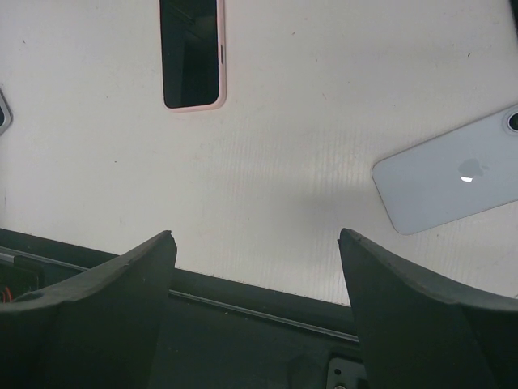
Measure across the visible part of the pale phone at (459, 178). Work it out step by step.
True size ~ 7.0 cm
Endpoints: (442, 135), (474, 213)
Size in the image = sqrt((474 - 442)**2 + (213 - 135)**2) = 84 px
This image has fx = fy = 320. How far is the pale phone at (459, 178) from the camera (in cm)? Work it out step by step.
Depth = focal length * true size / size in the image = 320 * 7.0 / 84 = 26.7 cm
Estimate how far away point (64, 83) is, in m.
0.411
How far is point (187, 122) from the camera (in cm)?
35.2
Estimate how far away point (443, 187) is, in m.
0.265
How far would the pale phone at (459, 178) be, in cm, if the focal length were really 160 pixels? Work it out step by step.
Depth = focal length * true size / size in the image = 160 * 7.0 / 84 = 13.3 cm
